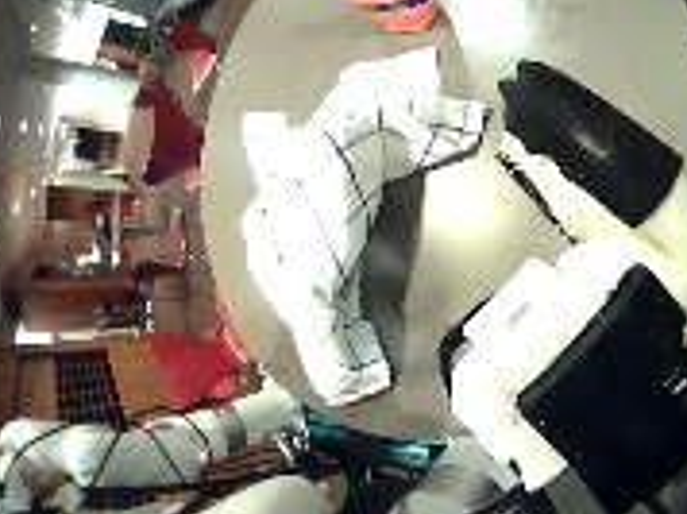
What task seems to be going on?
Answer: Probably handling or folding a cloth
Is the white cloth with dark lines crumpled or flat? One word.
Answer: Crumpled
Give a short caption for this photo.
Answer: Robot's view of a crumpled cloth on a table
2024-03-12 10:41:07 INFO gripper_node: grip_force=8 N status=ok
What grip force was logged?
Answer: 8 N
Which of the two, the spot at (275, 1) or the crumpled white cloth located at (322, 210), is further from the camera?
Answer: the spot at (275, 1)
